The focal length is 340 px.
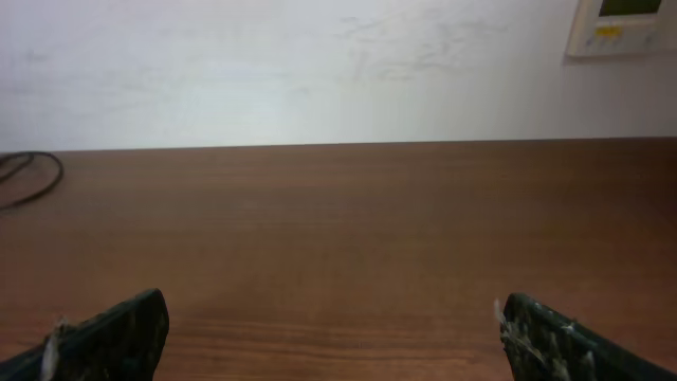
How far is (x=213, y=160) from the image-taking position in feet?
1.948

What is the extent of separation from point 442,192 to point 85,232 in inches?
18.27

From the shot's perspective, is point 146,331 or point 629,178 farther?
point 629,178

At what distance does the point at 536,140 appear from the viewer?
1.967ft

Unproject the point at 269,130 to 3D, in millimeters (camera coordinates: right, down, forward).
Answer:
(-120, -105, 621)

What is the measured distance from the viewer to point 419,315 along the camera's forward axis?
29.6 centimetres

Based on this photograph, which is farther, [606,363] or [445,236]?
[445,236]

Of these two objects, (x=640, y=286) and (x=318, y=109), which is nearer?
(x=640, y=286)

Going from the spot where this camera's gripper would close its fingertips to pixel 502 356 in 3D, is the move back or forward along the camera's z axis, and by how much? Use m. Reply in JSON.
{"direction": "forward", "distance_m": 0.165}

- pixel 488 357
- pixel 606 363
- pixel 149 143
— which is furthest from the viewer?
pixel 149 143

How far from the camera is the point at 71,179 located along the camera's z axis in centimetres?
55.5

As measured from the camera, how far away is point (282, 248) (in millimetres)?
381

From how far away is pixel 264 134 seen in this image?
24.66 inches

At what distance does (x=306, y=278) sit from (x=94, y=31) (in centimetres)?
54.4

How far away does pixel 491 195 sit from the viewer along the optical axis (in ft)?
1.490

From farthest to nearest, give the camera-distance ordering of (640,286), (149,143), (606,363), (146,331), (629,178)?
1. (149,143)
2. (629,178)
3. (640,286)
4. (146,331)
5. (606,363)

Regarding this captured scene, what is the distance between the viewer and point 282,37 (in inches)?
21.31

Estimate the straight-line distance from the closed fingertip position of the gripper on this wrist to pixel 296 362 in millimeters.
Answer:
198

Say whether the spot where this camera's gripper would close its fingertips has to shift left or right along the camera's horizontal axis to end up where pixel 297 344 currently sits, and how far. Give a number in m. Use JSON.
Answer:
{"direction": "left", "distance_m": 0.031}

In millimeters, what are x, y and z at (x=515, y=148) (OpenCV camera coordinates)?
(302, -68, 574)

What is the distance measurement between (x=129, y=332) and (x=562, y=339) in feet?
0.312

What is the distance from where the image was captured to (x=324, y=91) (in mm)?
580

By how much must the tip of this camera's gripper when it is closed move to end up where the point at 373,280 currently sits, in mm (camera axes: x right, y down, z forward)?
(37, 54, 239)

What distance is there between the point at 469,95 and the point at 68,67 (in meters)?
0.683

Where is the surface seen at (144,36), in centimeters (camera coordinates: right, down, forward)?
(-31.0, -24.7, 55.1)

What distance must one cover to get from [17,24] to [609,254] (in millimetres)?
889

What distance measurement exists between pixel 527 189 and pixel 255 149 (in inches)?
17.35
